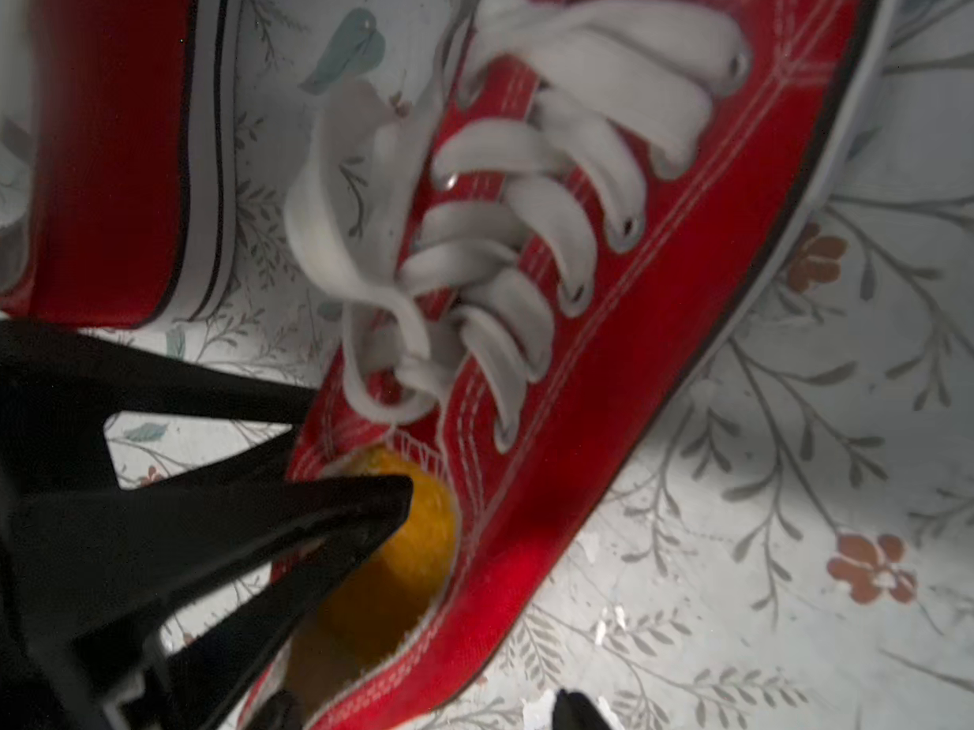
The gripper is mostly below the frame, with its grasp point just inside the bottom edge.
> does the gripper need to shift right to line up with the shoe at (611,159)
Yes.
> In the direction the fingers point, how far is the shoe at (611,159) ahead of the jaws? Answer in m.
0.048 m.
